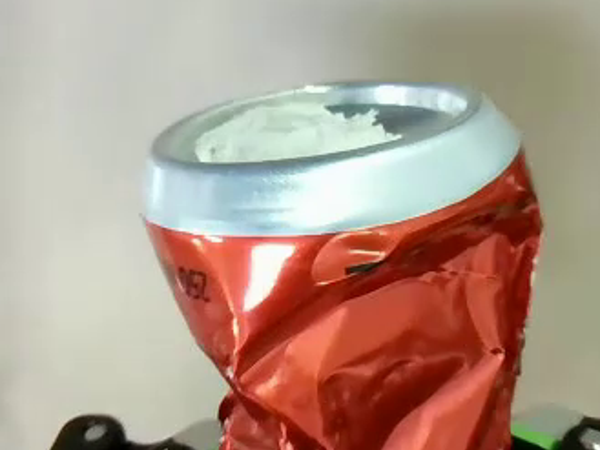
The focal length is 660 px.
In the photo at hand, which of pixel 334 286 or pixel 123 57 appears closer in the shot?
pixel 334 286

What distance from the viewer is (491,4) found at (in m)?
0.172

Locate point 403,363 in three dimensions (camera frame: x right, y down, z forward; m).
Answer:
(0.014, 0.019, 0.091)

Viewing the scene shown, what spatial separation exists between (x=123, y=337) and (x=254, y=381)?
6.18 inches

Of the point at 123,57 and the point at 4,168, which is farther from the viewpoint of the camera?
the point at 4,168

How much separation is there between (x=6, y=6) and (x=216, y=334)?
157mm

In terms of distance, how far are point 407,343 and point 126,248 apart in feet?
0.494

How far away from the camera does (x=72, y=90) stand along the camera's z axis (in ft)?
0.665

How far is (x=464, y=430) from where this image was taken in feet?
0.303

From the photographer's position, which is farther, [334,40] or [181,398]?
[181,398]

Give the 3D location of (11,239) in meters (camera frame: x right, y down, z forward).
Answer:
(-0.106, 0.006, 0.229)

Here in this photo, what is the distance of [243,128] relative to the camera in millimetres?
111

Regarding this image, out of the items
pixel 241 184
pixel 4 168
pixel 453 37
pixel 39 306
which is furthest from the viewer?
pixel 39 306

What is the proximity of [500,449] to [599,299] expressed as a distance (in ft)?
0.397

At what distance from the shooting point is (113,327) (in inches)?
9.26

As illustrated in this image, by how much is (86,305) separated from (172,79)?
3.59 inches

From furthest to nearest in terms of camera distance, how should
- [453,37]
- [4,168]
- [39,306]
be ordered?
[39,306] → [4,168] → [453,37]

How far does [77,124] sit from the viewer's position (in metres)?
0.207

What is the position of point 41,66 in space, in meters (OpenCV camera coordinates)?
(-0.085, -0.051, 0.201)

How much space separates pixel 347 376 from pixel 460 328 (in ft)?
0.057

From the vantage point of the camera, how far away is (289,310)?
8.9cm

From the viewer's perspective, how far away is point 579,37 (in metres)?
0.171

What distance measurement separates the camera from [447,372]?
91 millimetres
